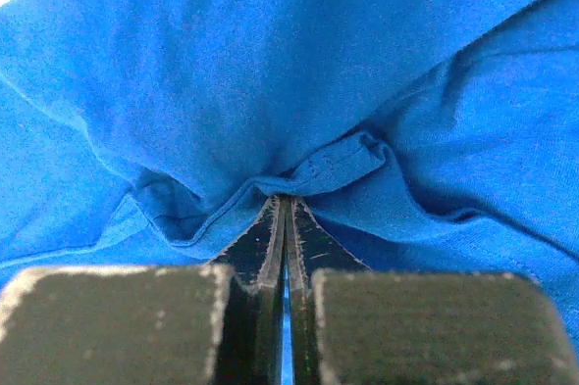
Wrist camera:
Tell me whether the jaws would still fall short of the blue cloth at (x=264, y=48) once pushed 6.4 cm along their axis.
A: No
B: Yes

A

